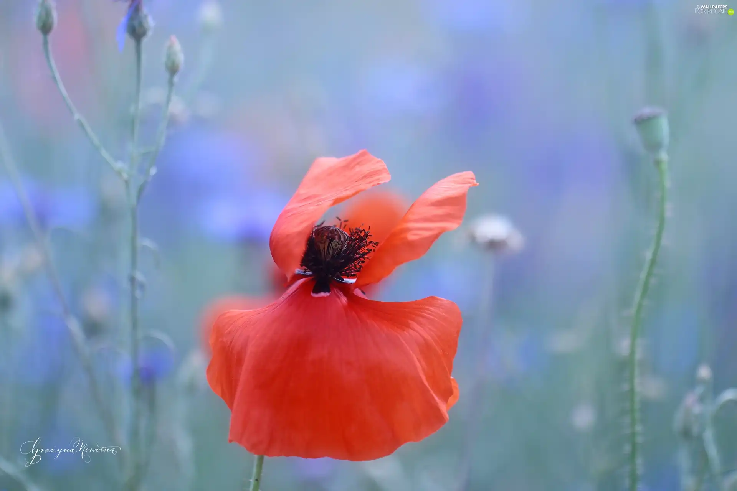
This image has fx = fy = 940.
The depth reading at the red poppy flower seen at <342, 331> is 24 centimeters.
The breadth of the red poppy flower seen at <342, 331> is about 7 centimeters.
